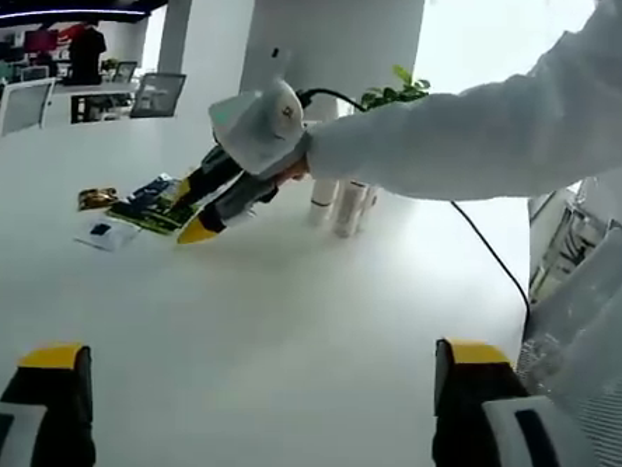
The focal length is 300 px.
the green packet seen at [147, 215] distance from lens = 350 millimetres.
the white sleeve seen at [485, 147] observed depth = 190 millimetres.
distance camera to the surface at [488, 216] = 716 millimetres.
